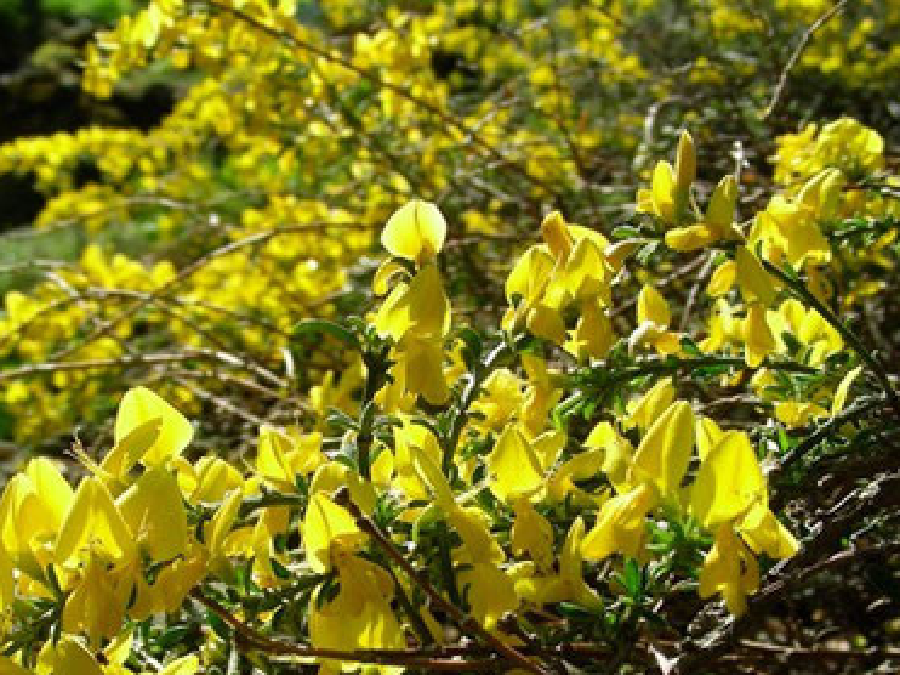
Find the depth of the slender branch at (x=447, y=603). In metres, please. Answer in a sentence.
The estimated depth of the slender branch at (x=447, y=603) from the camera is 0.22 metres.
For this image, determine the depth of the yellow petal at (x=665, y=450). In metres, please. Answer in a sentence.
In camera coordinates, the yellow petal at (x=665, y=450) has a depth of 0.22 metres.
Next, the distance between the yellow petal at (x=665, y=450) and the slender branch at (x=447, y=603). In metres, please. Answer in a sentence.
The actual distance between the yellow petal at (x=665, y=450) and the slender branch at (x=447, y=603) is close to 0.03 metres.
